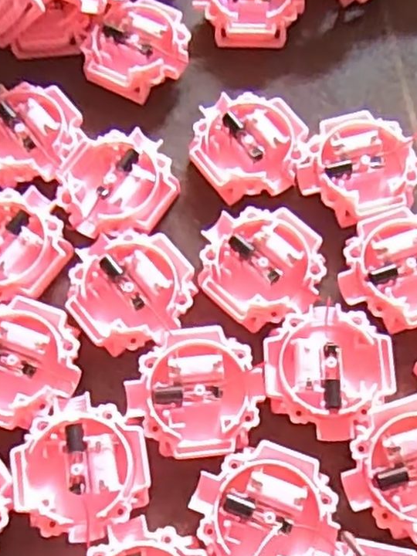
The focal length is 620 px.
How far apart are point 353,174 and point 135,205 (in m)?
0.100

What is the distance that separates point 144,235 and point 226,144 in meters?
0.060

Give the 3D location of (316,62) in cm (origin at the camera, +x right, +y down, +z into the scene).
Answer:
(5.6, -11.1, 32.7)

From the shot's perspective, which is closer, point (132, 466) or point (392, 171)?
point (132, 466)

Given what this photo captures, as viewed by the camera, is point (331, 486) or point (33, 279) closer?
point (331, 486)

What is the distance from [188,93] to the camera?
32.2cm

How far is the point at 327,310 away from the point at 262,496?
0.082 metres

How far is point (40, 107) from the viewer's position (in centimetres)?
30.6

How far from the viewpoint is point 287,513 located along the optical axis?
22.8cm

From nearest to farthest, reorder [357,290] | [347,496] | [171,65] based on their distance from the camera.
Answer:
1. [347,496]
2. [357,290]
3. [171,65]

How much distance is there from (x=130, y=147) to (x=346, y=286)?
11.8 centimetres

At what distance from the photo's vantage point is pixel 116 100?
325 mm

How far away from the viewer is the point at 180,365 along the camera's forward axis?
0.251 metres

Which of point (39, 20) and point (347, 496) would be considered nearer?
point (347, 496)

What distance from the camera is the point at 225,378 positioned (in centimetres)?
25.2

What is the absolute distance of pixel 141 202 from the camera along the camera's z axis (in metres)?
0.282

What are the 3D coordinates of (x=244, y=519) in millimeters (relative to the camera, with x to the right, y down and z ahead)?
(14, 92, 230)

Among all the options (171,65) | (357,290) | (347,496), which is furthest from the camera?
(171,65)

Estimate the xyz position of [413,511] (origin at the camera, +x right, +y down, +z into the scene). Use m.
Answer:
(0.078, 0.089, 0.228)

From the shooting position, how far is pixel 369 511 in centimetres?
22.9

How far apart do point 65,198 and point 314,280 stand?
0.118 m

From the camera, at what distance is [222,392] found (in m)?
0.252

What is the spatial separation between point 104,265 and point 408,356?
13.7cm
